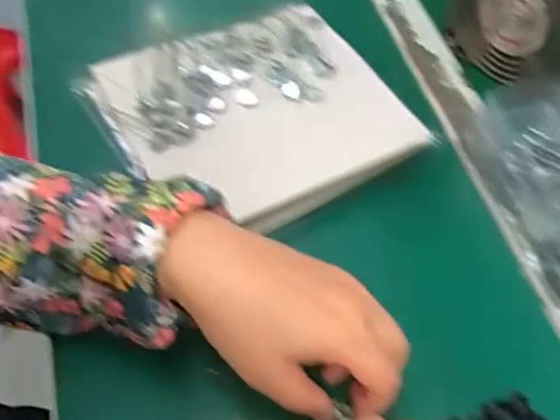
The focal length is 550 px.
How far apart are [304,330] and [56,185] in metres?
0.156

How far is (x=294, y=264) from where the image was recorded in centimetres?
27.3

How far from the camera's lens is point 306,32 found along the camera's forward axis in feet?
1.592

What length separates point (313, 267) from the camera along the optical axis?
0.908 feet

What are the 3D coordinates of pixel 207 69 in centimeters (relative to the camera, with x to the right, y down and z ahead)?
(-5.3, -10.5, 45.0)

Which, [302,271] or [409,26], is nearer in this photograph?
[302,271]

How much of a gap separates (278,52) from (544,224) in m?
0.247

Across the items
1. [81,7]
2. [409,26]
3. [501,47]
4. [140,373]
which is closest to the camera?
[140,373]

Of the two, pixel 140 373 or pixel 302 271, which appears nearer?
pixel 302 271

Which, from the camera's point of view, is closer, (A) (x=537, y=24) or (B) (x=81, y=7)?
(A) (x=537, y=24)

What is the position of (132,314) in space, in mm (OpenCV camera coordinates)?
(-69, 51, 273)

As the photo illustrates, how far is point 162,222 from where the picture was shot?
0.866ft

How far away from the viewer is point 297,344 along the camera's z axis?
0.836 feet

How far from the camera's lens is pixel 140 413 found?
0.337 metres

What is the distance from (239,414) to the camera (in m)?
0.340

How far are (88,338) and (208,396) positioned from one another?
7.7 cm

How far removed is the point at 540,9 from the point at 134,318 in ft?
1.183

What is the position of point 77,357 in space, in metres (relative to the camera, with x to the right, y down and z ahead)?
(-0.115, 0.086, 0.333)

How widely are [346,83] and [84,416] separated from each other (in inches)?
11.56

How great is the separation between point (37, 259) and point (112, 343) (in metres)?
0.071

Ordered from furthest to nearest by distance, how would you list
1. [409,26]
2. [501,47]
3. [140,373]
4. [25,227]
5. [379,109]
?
[409,26] → [501,47] → [379,109] → [140,373] → [25,227]

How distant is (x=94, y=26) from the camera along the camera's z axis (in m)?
0.652

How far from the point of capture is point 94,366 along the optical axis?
13.16 inches
